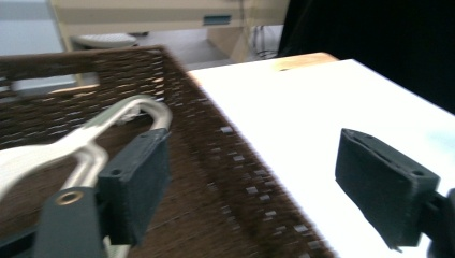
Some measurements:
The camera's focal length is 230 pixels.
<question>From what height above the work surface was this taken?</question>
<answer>about 26.2 centimetres</answer>
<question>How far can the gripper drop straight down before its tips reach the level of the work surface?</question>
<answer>about 18.3 centimetres</answer>
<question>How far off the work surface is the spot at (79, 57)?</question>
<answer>about 11.7 centimetres</answer>
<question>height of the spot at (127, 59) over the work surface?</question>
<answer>about 10.7 centimetres</answer>
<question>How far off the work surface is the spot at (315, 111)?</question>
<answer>about 0.0 centimetres</answer>
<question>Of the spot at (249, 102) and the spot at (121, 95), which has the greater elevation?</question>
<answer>the spot at (121, 95)</answer>
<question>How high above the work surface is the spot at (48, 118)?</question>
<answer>about 4.0 centimetres</answer>
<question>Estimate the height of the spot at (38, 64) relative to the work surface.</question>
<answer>about 11.2 centimetres</answer>
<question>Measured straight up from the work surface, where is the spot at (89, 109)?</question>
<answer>about 4.2 centimetres</answer>
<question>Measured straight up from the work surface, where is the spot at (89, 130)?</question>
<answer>about 6.2 centimetres</answer>
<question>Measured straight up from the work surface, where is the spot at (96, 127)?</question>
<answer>about 6.0 centimetres</answer>
